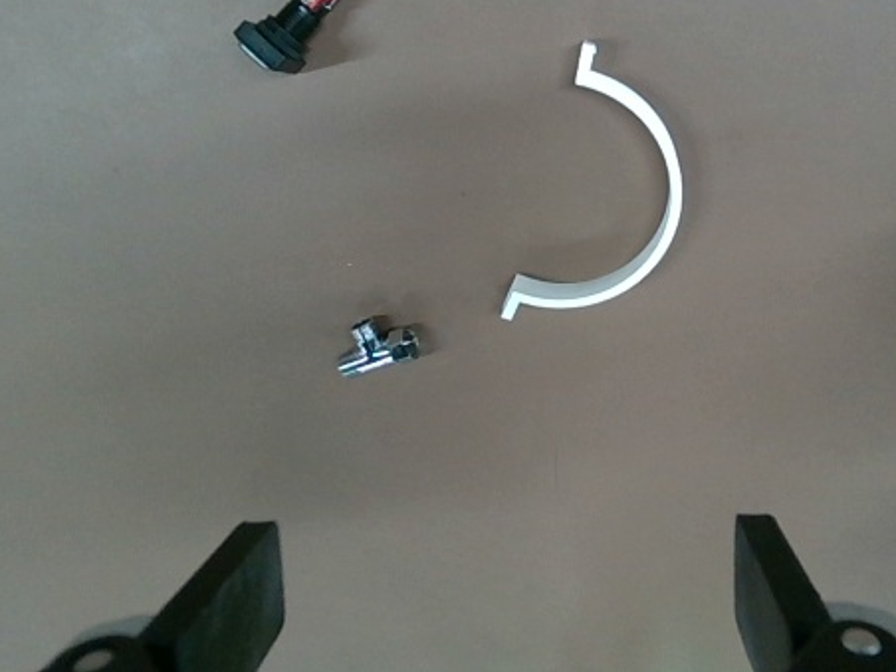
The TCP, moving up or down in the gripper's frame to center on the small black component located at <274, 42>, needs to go 15.7 centimeters up.
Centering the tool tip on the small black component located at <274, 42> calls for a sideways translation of 16.3 centimeters left.
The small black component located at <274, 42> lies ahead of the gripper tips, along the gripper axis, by 31.3 centimeters.
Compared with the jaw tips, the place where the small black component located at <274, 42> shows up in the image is higher.
